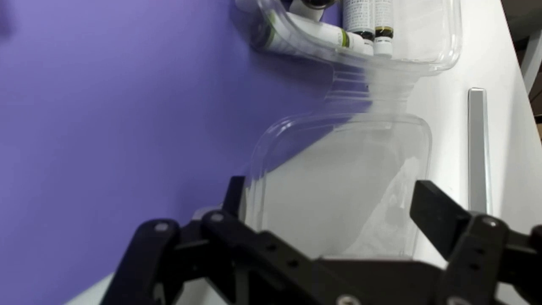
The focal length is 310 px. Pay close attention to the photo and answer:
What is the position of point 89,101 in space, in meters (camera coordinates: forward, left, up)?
(0.143, 0.084, 0.024)

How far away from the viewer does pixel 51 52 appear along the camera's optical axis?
13.5 centimetres

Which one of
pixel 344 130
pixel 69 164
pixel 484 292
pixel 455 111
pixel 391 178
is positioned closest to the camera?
pixel 484 292

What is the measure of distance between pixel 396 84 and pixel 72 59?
255mm

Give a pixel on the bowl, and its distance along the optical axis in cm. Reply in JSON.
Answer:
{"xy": [419, 32], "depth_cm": 30.7}

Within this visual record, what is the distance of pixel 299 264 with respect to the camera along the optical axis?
0.280ft

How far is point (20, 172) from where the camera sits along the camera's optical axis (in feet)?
0.417

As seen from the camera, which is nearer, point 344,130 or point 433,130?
point 344,130

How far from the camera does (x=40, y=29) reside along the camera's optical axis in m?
0.134

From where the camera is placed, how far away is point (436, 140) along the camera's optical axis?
0.325m

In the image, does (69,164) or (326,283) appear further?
(69,164)

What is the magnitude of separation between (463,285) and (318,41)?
15.8 cm

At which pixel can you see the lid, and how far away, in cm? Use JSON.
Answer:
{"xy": [335, 186], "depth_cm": 23.4}

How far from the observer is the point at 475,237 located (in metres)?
0.099

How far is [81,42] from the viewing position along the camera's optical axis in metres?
0.142

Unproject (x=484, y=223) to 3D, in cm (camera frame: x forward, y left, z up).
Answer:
(11.4, -7.8, -2.5)

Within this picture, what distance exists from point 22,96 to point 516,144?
1.856 feet

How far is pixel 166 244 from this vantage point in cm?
9.8

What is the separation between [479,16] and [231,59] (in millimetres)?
384
